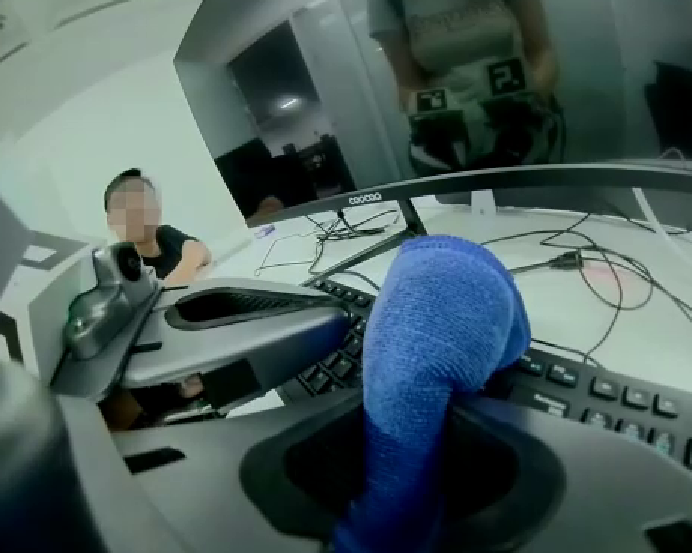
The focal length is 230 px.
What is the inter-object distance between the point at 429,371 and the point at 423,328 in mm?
17

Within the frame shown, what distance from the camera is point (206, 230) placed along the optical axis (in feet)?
6.650

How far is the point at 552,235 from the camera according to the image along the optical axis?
0.676 ft

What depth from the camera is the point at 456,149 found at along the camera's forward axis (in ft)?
0.553

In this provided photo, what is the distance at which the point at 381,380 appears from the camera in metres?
0.082

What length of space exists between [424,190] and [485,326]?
16.8 centimetres

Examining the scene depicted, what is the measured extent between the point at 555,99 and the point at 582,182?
0.067m

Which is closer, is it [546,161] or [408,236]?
[546,161]

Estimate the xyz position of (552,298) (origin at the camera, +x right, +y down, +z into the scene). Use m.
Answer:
(0.179, 0.020, 0.147)

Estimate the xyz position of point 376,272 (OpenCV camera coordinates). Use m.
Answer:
(0.040, -0.005, 0.300)

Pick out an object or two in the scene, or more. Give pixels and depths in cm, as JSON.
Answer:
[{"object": "blue terry cloth", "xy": [437, 323], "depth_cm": 7.7}]

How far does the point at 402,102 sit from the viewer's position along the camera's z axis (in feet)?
0.581

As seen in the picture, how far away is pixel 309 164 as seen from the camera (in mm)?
288

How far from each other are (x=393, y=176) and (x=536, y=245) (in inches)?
7.42

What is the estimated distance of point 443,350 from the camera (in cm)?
7.5

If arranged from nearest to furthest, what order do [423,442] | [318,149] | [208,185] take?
1. [423,442]
2. [318,149]
3. [208,185]

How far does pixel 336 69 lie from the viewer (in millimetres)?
193

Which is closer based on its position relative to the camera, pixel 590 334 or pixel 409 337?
pixel 409 337
